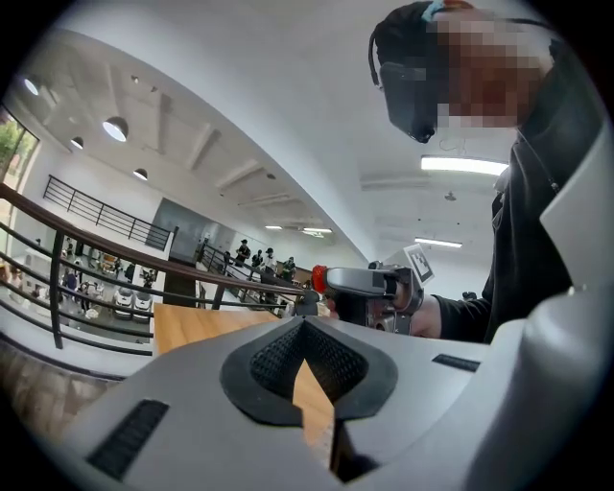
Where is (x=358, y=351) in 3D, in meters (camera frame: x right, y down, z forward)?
(0.027, 0.052, 0.063)

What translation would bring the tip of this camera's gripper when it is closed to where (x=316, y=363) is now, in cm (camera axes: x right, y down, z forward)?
(-0.1, 3.0, -2.0)

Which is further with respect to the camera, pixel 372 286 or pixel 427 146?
pixel 427 146

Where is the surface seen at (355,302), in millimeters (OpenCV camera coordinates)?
(67, 74, 189)

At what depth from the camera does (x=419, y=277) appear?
0.611 ft

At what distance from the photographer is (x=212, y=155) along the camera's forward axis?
2.430 meters

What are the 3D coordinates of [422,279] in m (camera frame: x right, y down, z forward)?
(0.179, 0.047, 0.188)

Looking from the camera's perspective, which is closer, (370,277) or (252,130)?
(370,277)

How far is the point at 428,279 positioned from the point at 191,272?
99.3cm

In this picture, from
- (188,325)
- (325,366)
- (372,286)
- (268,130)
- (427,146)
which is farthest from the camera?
(427,146)

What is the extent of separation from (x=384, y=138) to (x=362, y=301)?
6.333ft

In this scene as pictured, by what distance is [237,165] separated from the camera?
264.2cm

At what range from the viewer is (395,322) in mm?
178

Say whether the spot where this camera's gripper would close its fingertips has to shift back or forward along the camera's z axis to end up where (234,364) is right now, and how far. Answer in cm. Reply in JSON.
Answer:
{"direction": "back", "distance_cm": 5.5}

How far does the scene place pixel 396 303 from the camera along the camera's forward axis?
0.186m

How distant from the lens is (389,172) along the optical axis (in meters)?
1.727

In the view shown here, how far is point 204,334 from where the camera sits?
54.4cm

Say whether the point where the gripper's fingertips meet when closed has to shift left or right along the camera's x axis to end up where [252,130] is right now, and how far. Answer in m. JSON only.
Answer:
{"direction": "left", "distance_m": 0.335}

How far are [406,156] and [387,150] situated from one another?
257mm

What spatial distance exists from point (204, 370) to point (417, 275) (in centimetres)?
25.6

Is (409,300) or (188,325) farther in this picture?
(188,325)

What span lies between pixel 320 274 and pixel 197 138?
135.01 inches

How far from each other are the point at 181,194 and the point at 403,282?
4559 millimetres

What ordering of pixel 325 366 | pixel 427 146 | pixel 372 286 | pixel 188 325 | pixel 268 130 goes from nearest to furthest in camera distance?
pixel 325 366, pixel 372 286, pixel 188 325, pixel 268 130, pixel 427 146

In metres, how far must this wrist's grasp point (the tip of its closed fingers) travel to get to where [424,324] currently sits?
0.218

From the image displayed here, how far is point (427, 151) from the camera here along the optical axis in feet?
3.965

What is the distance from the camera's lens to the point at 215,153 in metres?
2.375
